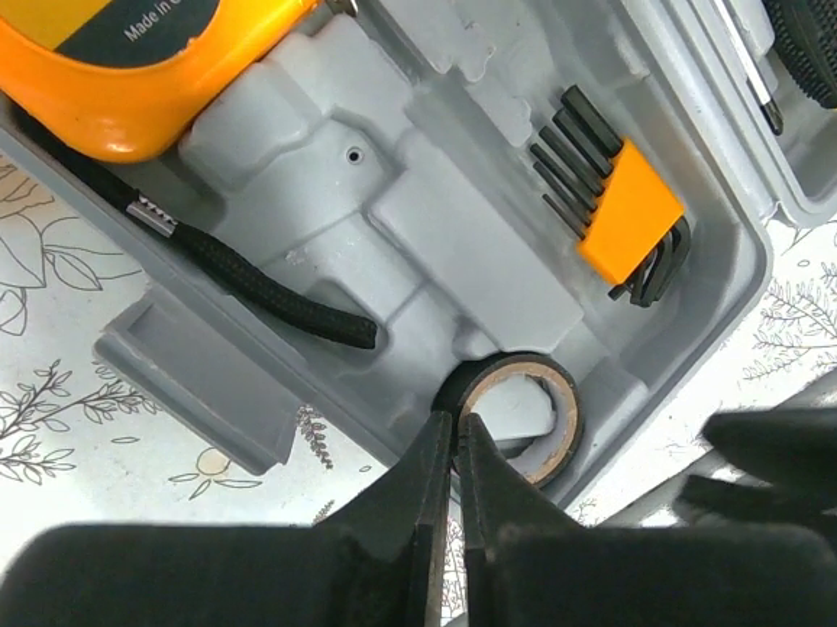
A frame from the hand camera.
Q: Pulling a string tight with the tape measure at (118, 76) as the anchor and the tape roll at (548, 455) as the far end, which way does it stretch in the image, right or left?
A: right
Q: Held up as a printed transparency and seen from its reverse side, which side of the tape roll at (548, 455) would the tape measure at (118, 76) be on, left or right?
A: right
